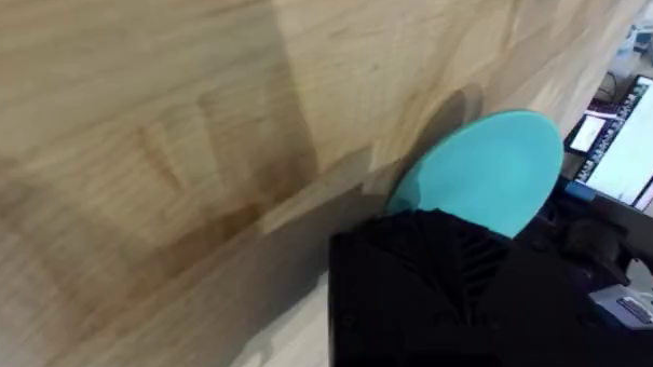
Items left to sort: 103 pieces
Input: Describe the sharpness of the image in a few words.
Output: Soft and somewhat blurry
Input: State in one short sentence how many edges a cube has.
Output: A cube has twelve edges.
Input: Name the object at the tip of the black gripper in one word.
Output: Plate
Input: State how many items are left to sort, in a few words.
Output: 103 pieces
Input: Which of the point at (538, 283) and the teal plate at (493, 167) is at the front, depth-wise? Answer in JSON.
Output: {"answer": "point at (538, 283)"}
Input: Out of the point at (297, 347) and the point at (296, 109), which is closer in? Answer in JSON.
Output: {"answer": "point at (296, 109)"}
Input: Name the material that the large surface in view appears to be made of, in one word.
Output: Wood
